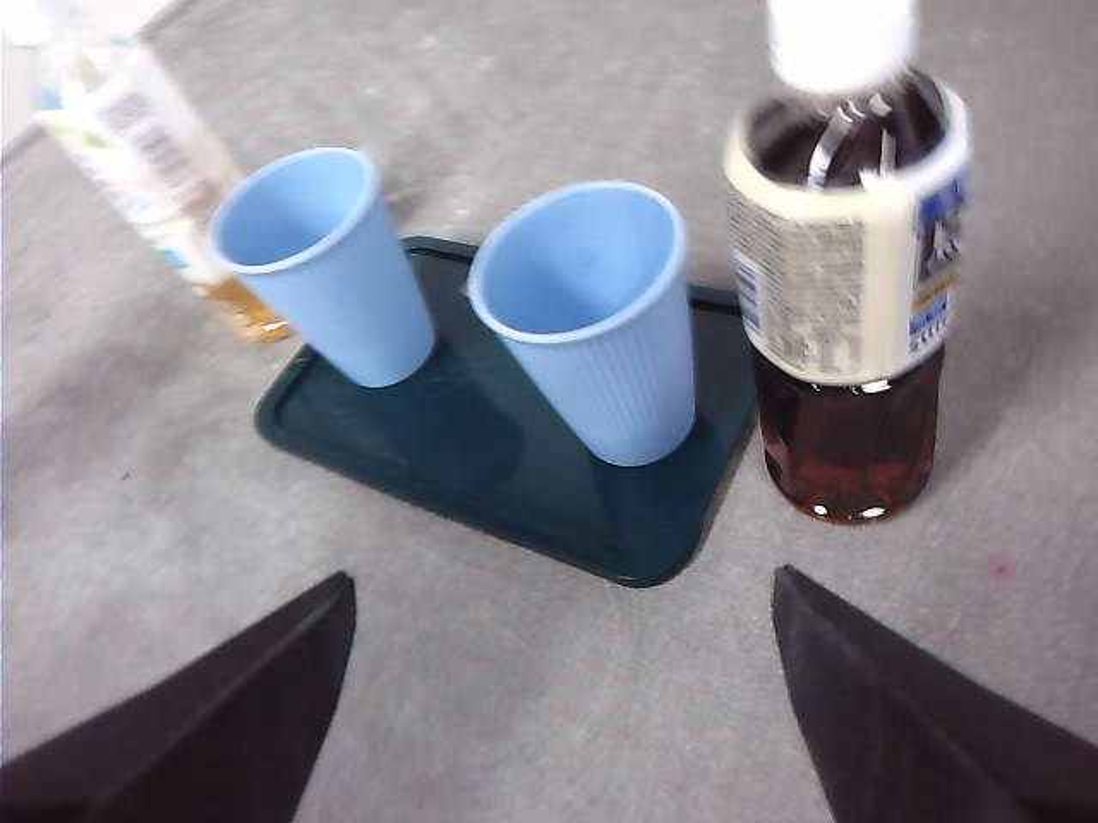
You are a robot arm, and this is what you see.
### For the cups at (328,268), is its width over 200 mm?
no

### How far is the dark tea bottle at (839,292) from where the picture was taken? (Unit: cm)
21.0 cm

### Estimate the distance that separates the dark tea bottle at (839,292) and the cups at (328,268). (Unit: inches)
8.9 in

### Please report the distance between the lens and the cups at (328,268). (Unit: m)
0.343 m

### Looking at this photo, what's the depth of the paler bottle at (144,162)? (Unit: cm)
36.9 cm

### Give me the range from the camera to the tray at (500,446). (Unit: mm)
378 mm

